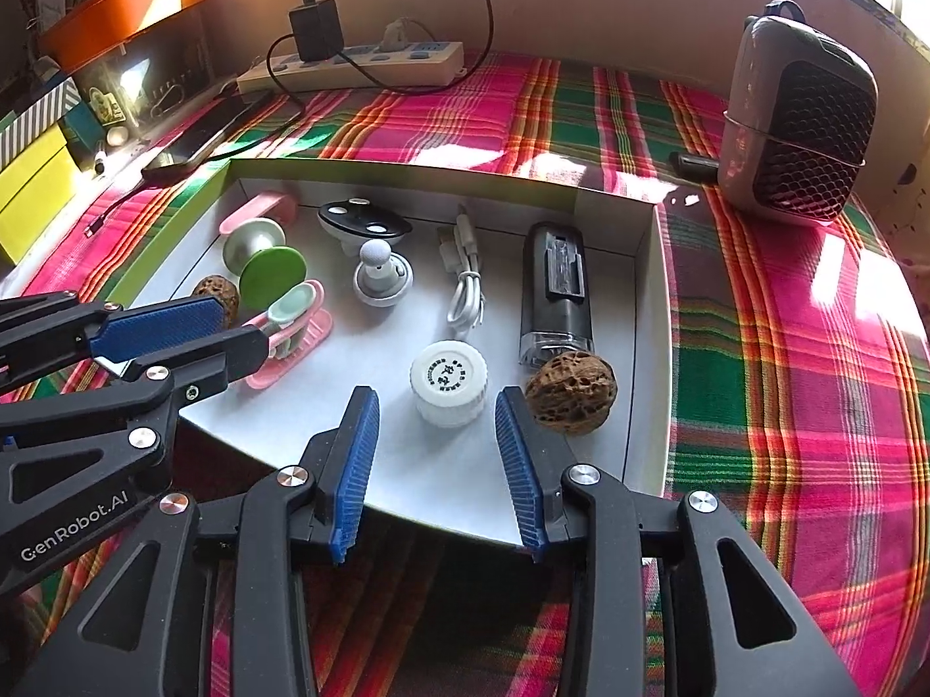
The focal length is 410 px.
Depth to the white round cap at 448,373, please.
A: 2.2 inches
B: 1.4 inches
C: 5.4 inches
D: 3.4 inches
C: 5.4 inches
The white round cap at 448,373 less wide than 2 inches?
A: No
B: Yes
B: Yes
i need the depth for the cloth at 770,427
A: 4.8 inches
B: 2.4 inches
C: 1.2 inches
A: 4.8 inches
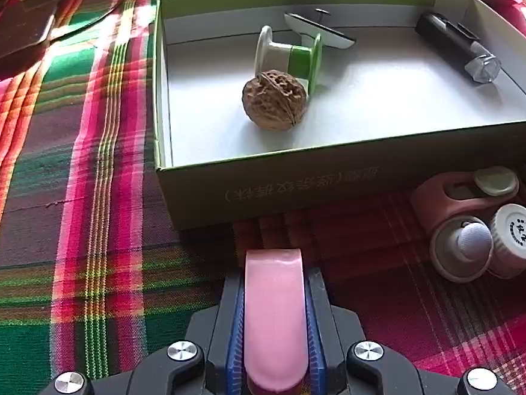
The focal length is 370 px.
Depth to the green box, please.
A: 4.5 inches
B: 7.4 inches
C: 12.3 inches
B: 7.4 inches
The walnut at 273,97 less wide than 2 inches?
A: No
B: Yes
B: Yes
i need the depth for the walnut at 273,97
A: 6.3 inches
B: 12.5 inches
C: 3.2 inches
A: 6.3 inches
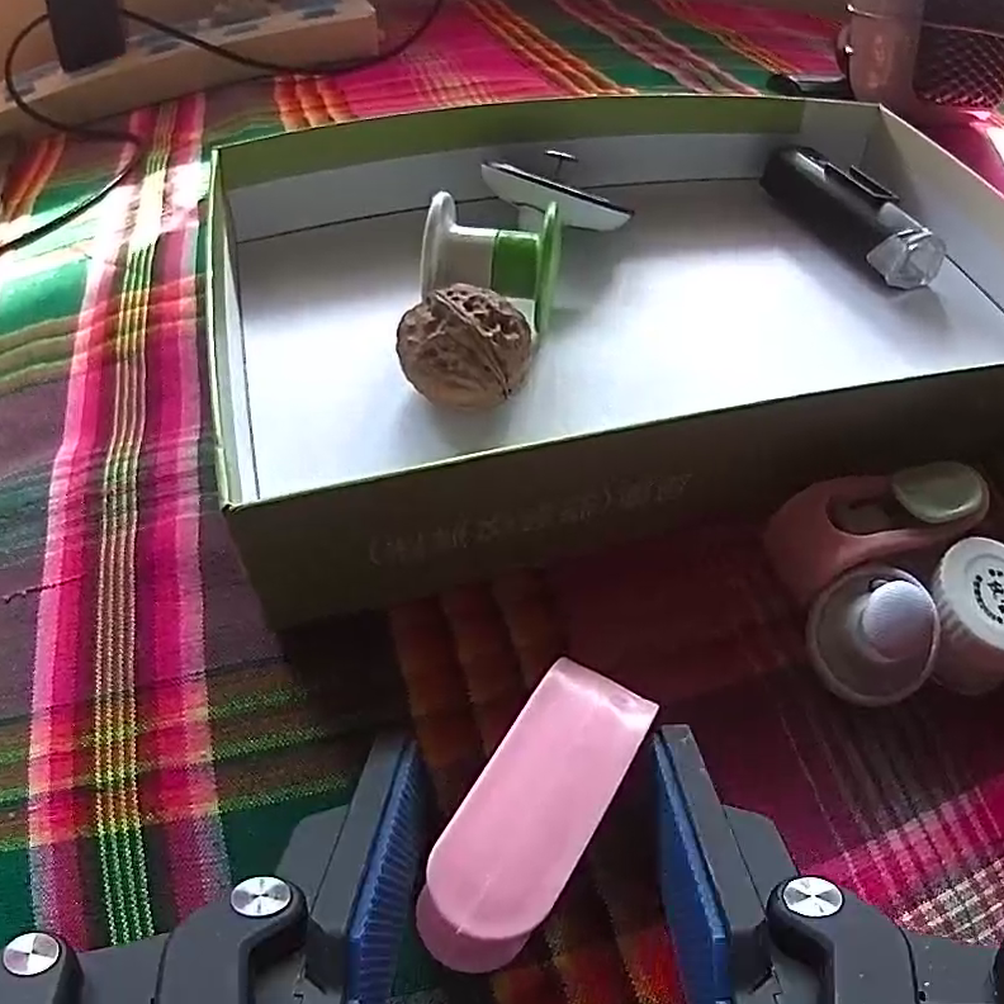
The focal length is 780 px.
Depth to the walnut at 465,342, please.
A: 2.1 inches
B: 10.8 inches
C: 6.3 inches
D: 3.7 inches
C: 6.3 inches
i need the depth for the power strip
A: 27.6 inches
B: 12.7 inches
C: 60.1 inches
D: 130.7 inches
B: 12.7 inches
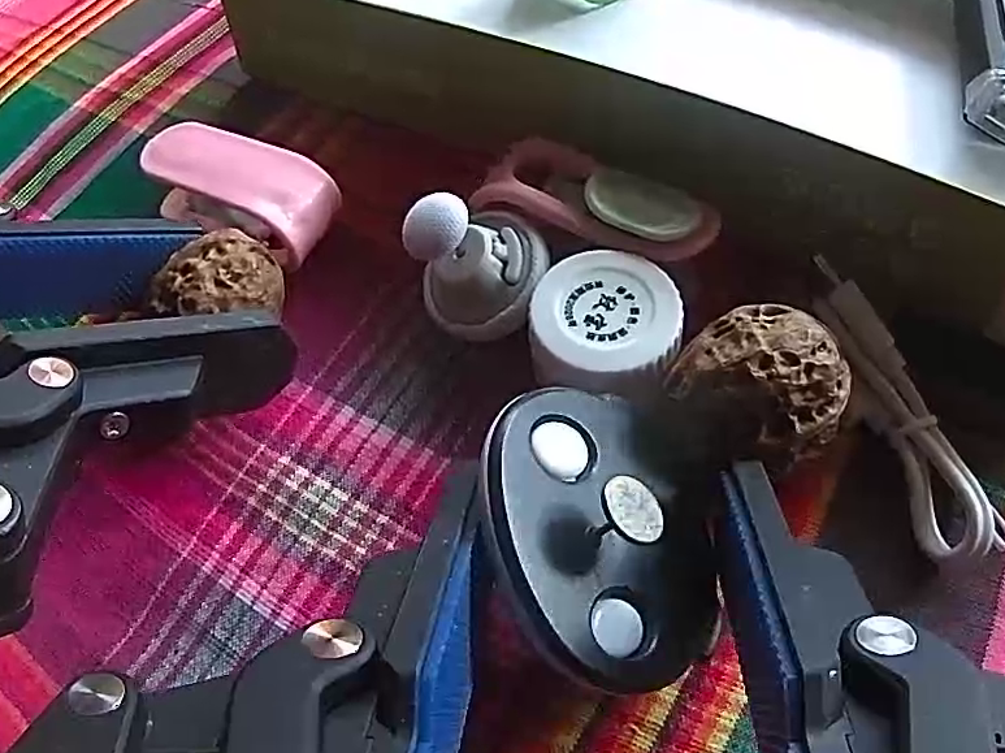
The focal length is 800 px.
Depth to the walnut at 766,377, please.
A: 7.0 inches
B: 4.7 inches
B: 4.7 inches
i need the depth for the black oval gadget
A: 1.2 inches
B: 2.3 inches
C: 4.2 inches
C: 4.2 inches
